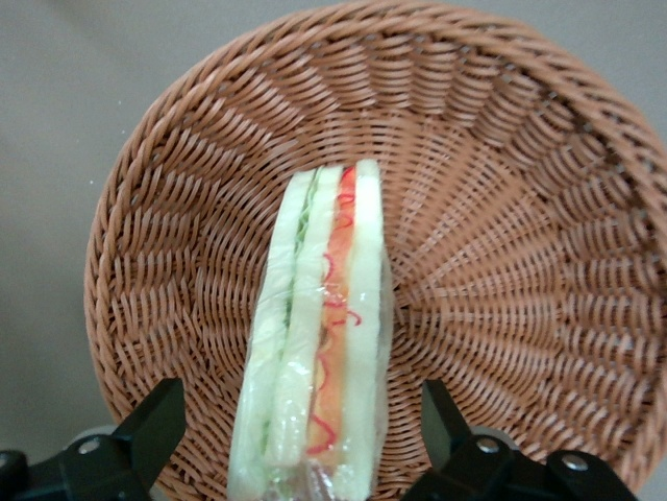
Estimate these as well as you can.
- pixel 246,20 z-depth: 0.232 m.
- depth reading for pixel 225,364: 0.249 m.
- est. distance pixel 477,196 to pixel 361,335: 0.109 m.
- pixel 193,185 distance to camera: 0.221 m.
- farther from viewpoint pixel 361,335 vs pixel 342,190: Pixel 342,190.
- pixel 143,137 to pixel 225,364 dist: 0.138 m.
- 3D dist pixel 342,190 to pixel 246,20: 0.124 m.
